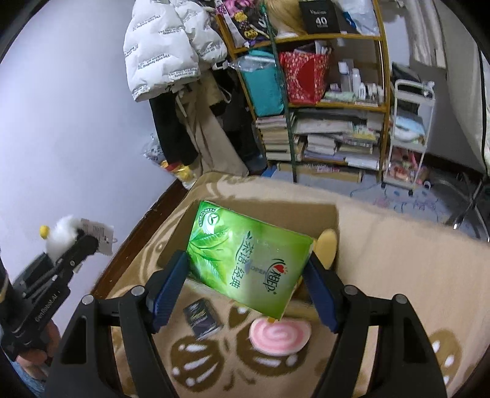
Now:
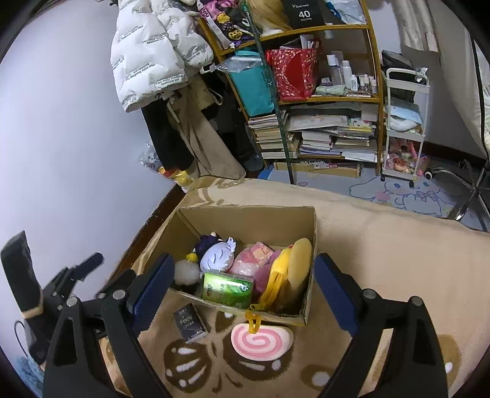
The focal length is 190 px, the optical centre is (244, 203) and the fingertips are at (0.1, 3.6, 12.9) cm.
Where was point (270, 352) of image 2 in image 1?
[290, 345]
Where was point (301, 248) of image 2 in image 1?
[328, 239]
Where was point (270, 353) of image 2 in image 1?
[290, 346]
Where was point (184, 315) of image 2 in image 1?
[195, 310]
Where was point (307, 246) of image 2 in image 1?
[333, 239]
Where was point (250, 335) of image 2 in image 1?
[270, 329]
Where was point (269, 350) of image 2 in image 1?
[289, 344]
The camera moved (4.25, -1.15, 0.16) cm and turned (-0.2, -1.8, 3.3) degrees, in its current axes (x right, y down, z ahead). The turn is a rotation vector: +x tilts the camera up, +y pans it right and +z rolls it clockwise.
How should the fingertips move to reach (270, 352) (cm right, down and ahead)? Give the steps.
Match in image 1: (290, 345)
Lens distortion: too large to triangulate
Estimated depth: about 18.0 cm
Right of the camera: about 3.2 cm
Down from the camera: about 18.5 cm
Offset = (right, down, depth) - fingertips = (3.2, 18.5, 18.0) - (0.1, 3.6, 12.9) = (3.1, 14.9, 5.1) cm
Would the fingertips close on that exact spot? no
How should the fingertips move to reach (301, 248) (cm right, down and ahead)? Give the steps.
Match in image 1: (328, 239)
Lens distortion: too large to triangulate
Estimated depth: about 19.4 cm
Right of the camera: about 6.1 cm
Down from the camera: about 4.9 cm
Offset = (right, down, depth) - fingertips = (6.1, 4.9, 19.4) - (0.1, 3.6, 12.9) = (6.0, 1.3, 6.5) cm
Would the fingertips close on that exact spot? no
